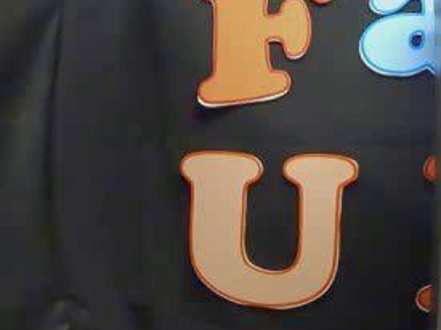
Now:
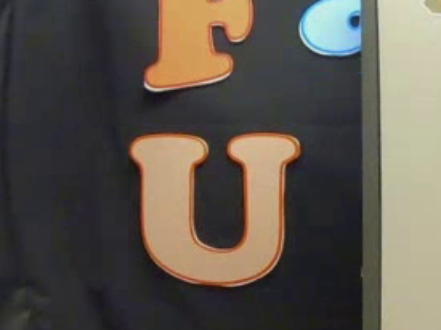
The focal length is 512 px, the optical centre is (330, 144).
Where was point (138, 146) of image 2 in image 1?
[189, 162]
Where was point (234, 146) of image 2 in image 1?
[290, 166]
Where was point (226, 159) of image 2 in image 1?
[281, 179]
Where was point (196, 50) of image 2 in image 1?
[252, 65]
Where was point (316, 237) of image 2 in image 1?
[372, 262]
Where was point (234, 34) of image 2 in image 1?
[292, 50]
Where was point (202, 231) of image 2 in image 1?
[254, 251]
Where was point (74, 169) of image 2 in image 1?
[122, 183]
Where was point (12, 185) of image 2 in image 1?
[56, 196]
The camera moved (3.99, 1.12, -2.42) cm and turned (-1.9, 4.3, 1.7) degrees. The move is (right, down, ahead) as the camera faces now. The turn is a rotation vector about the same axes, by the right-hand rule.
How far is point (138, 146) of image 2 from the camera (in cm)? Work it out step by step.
Same point in image 1: (189, 162)
Lens distortion: too large to triangulate
Depth ≈ 97.3 cm
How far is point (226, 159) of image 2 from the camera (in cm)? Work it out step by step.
Same point in image 1: (281, 179)
Lens distortion: too large to triangulate
Depth ≈ 96.0 cm
